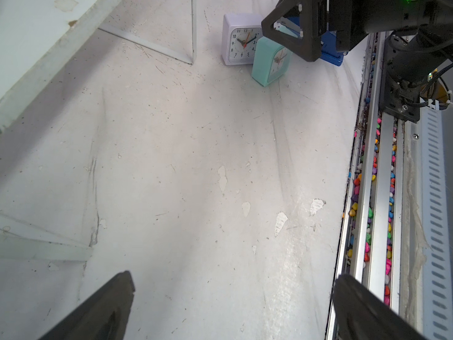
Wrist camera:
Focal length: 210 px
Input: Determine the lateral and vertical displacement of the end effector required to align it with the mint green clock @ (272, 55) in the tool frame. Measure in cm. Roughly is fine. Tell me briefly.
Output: Move the gripper 5 cm right and 9 cm up.
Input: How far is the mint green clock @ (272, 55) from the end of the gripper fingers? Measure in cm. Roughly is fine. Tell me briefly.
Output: Looks like 29 cm.
